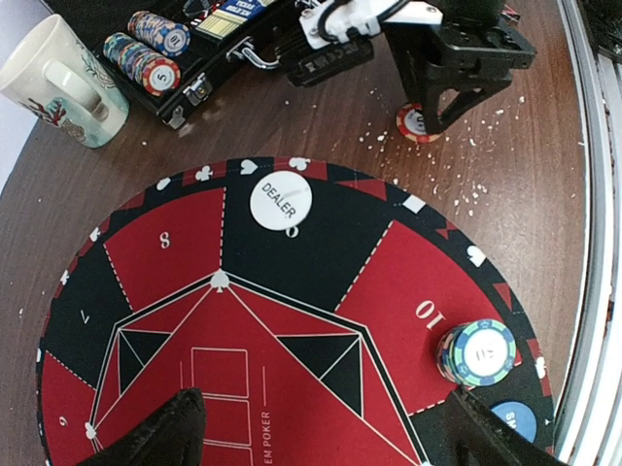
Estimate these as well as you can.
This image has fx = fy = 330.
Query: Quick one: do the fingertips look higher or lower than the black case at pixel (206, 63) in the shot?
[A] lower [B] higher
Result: [A]
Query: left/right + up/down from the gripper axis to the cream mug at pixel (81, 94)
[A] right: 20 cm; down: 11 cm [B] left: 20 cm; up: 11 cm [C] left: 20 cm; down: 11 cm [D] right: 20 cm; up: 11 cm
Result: [B]
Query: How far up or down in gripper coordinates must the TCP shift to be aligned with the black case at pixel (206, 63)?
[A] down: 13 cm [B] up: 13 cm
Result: [B]
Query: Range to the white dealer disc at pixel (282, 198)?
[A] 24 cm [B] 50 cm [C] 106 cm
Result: [A]
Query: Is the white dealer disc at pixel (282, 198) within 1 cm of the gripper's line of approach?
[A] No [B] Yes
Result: [A]
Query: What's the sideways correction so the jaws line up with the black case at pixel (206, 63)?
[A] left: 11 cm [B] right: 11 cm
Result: [A]
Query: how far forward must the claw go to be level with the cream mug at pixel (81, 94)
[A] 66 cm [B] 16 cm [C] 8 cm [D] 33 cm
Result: [B]
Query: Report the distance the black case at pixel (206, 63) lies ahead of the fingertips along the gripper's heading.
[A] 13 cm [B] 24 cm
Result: [B]
